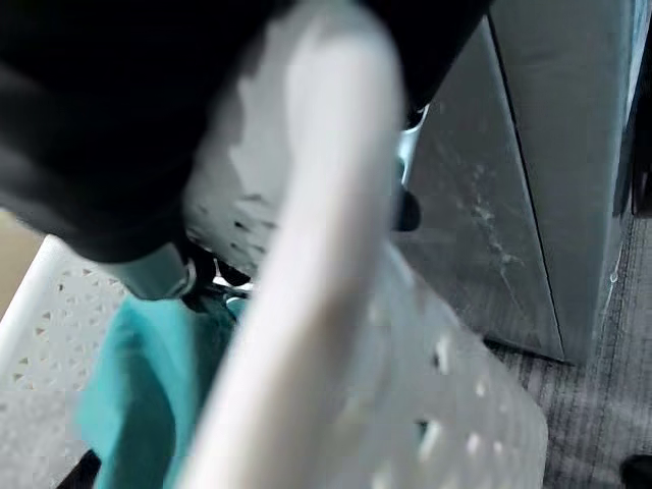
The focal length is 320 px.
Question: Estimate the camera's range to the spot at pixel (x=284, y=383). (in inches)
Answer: Depth: 2.0 in.

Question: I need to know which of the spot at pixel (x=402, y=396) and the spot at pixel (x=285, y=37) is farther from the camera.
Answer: Farther: the spot at pixel (x=402, y=396)

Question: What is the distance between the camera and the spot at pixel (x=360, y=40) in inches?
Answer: Close to 2.0 in.

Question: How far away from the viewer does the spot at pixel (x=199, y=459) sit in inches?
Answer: 2.7 in.

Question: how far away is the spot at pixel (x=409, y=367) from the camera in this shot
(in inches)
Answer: 2.9 in from the camera.

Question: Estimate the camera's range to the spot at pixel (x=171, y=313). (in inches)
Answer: 5.0 in.

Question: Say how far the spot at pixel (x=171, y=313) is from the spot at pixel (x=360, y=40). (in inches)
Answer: Straight line: 4.5 in.

